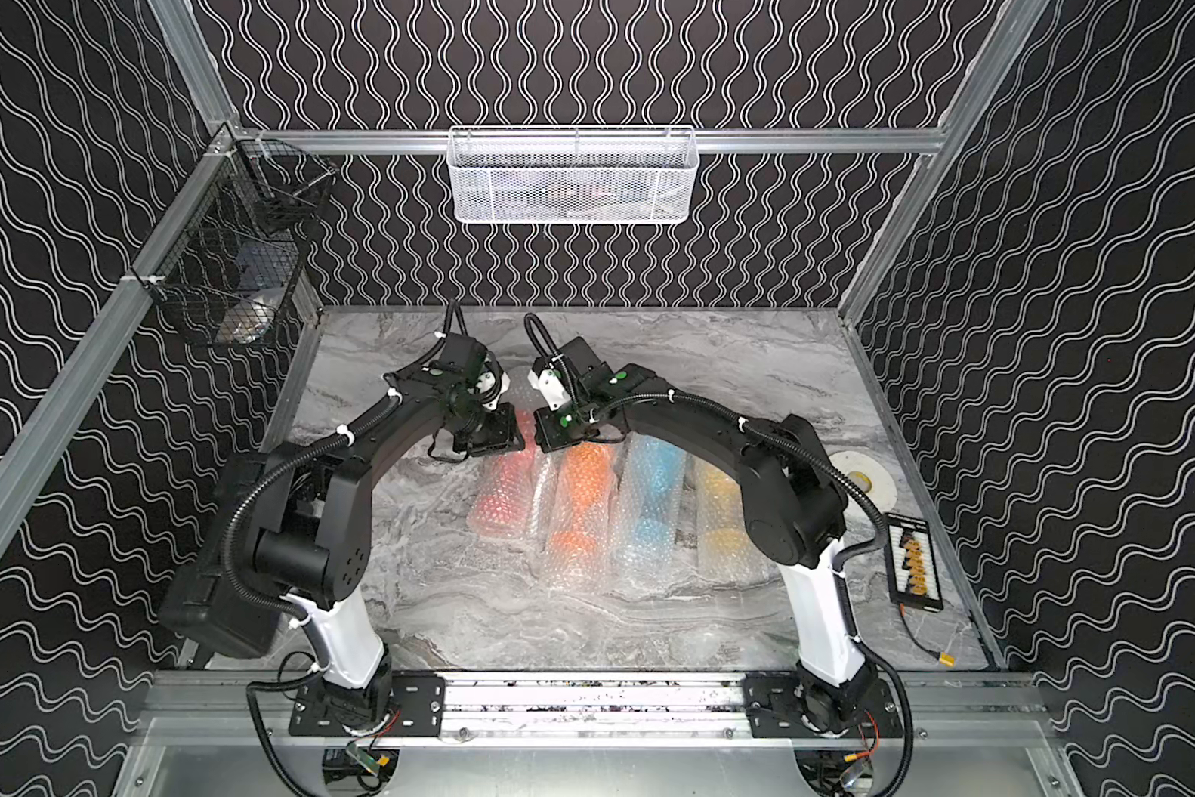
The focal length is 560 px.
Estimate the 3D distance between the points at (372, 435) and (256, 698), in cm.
41.8
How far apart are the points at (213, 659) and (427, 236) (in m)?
0.794
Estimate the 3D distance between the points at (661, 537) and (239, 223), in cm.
89.8
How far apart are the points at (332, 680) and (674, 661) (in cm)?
45.7
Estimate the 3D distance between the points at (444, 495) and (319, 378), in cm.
38.5
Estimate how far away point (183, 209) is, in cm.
80.9
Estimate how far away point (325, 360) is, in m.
1.152
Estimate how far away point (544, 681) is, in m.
0.789
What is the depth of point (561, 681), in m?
0.789
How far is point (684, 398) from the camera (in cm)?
65.0
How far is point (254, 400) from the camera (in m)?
1.040
